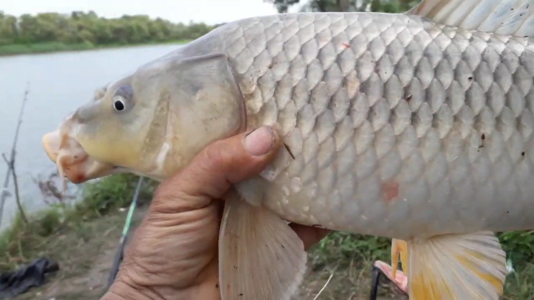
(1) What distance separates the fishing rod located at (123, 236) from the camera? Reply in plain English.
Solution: The fishing rod located at (123, 236) sits 2.82 meters from the camera.
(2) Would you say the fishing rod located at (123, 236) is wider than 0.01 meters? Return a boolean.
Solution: True
